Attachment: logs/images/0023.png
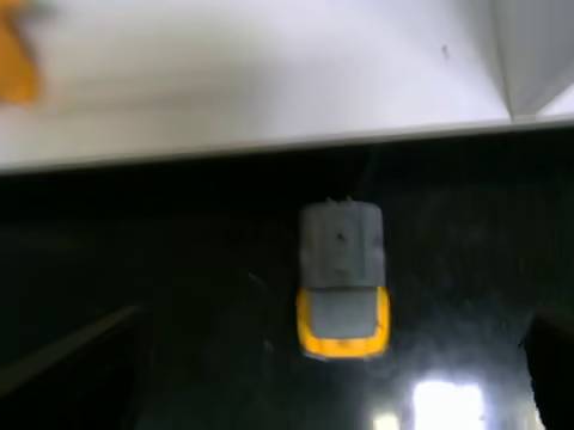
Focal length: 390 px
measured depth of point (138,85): 0.218 m
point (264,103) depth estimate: 0.208 m
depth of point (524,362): 0.255 m
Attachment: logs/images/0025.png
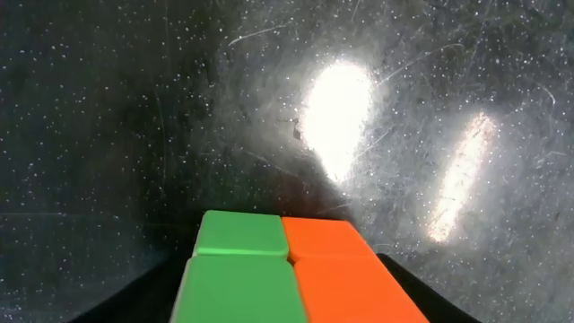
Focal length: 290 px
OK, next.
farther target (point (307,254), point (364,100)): Point (364,100)
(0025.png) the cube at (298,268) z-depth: 0.072 m
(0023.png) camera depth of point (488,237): 0.276 m
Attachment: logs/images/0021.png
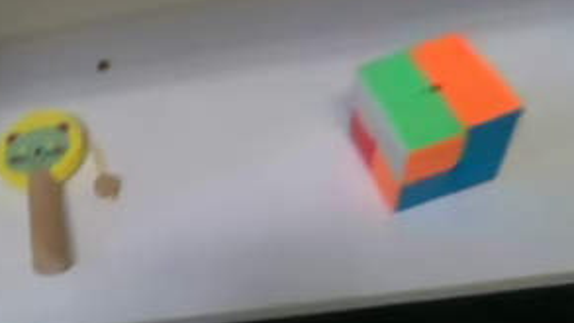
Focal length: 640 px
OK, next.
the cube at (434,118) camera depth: 0.286 m
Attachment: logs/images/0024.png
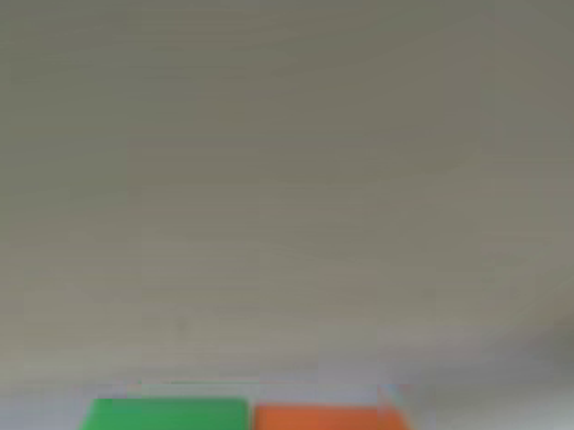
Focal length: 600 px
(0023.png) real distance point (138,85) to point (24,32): 0.077 m
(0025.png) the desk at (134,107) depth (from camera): 0.086 m
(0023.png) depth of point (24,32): 0.232 m
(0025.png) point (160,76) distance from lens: 0.086 m
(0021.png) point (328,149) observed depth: 0.339 m
